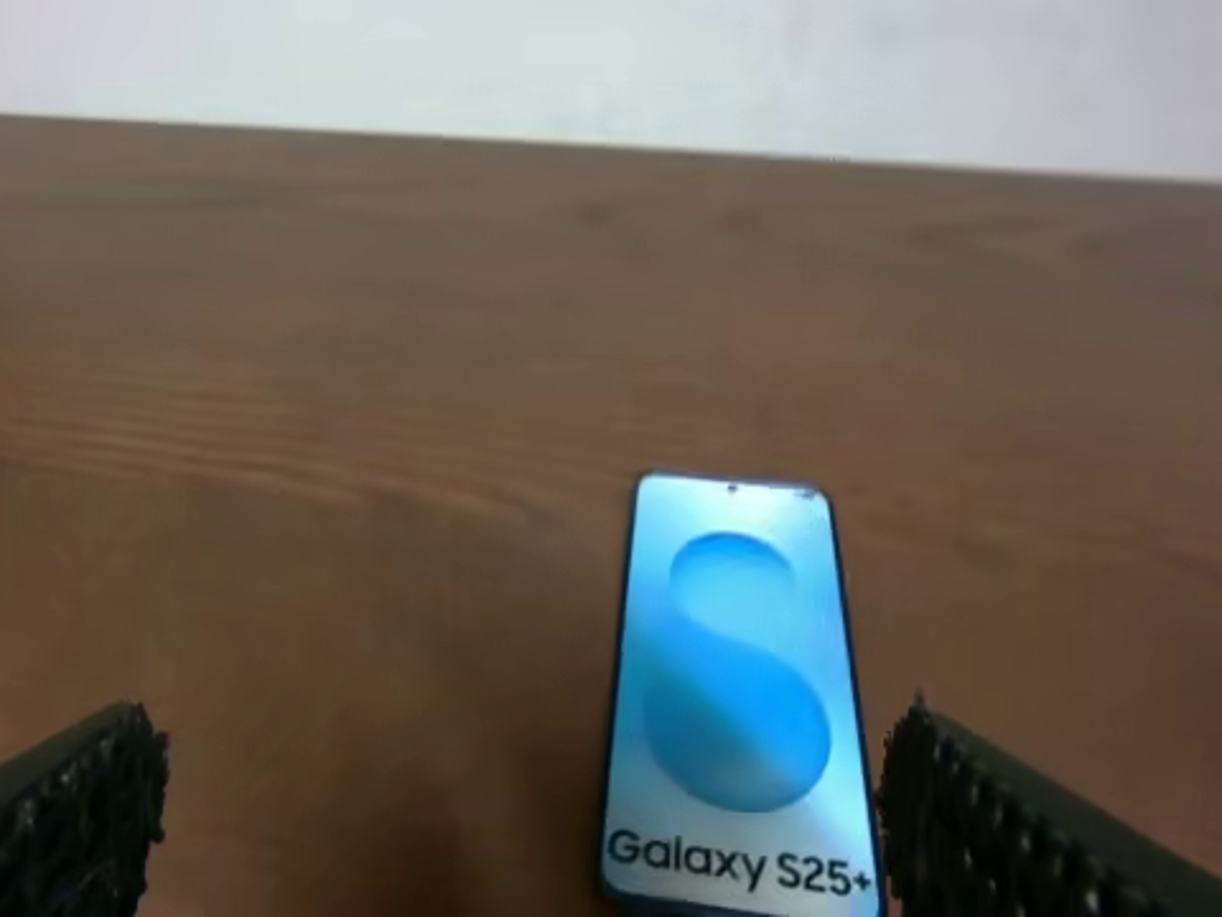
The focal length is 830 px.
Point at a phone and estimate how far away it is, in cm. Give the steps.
Location: (737, 793)
Endpoints: (616, 689), (855, 700)
Span in pixels = √((855 - 616)² + (700 - 689)²) = 239 px
Real span ≈ 7.2 cm
Depth = focal length × real span / span in pixels = 830 × 7.2 / 239 = 25.0 cm
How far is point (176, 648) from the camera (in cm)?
27.1
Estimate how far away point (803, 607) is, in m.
0.274
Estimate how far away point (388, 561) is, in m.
0.299
